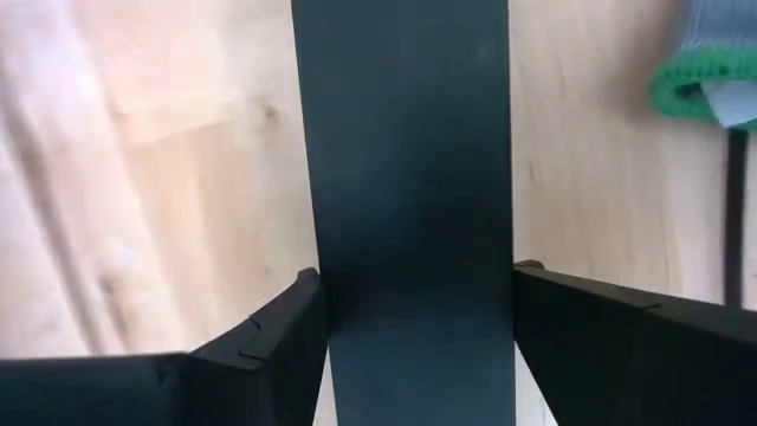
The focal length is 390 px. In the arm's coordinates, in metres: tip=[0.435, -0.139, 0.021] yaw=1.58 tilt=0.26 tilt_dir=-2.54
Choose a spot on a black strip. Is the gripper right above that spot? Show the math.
Black strip: at (737, 219)
Where the gripper would land: (416, 280)
Gap right in the image ~ 0.095 m
Gap up in the image ~ 0.016 m
Image right, in the arm's axes = (cos(yaw), sin(yaw)) = (cos(1.58), sin(1.58)) = (-0.009, 1.000)
Image up, in the arm's axes = (-sin(yaw), cos(yaw)) = (-1.000, -0.009)
Move = gap right * image right + gap up * image up = 0.095 * (-0.009, 1.000) + 0.016 * (-1.000, -0.009) = (-0.017, 0.095) m
New position = tip + move = (0.435, -0.139) + (-0.017, 0.095) = (0.418, -0.044) m
Length of the move = sqrt((-0.017)**2 + 0.095**2) = 0.097 m
Lined up (within 0.02 m)? 0.097 >= 0.02, so no
